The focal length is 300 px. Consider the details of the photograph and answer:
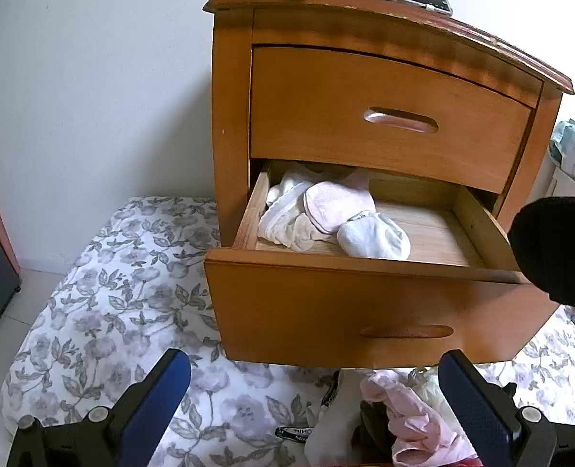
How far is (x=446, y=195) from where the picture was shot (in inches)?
19.21

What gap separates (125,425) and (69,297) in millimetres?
602

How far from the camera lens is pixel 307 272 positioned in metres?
0.217

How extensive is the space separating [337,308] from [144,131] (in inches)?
28.13

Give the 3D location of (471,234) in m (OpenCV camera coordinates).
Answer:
(0.315, -0.006, 0.437)

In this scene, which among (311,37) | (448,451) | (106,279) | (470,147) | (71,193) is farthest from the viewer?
(71,193)

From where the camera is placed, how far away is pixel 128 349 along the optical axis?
0.415 metres

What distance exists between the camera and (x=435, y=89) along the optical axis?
289 mm

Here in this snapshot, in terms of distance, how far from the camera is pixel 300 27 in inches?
9.96

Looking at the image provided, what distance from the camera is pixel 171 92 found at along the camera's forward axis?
0.639m

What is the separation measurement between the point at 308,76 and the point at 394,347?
300 mm

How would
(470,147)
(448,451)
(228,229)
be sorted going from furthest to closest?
1. (228,229)
2. (470,147)
3. (448,451)

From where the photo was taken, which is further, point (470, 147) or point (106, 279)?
point (106, 279)

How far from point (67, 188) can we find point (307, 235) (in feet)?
2.880

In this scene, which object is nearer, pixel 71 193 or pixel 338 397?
pixel 338 397

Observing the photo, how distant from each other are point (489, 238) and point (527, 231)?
23.7 cm

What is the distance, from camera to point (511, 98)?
0.280 meters

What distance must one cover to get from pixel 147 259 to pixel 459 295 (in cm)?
59.0

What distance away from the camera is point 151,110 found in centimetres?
66.3

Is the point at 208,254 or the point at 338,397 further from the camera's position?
the point at 338,397

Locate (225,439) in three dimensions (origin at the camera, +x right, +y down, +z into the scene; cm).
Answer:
(-9.0, 26.8, 31.4)

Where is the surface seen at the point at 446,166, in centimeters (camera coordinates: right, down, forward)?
(21.1, -9.5, 35.0)

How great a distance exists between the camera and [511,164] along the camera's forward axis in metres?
0.333
